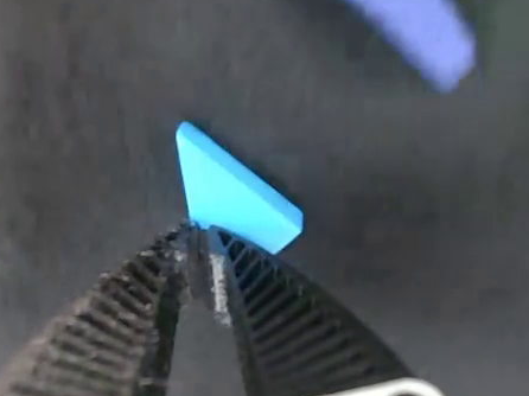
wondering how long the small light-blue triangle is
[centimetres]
approx. 3.2 cm
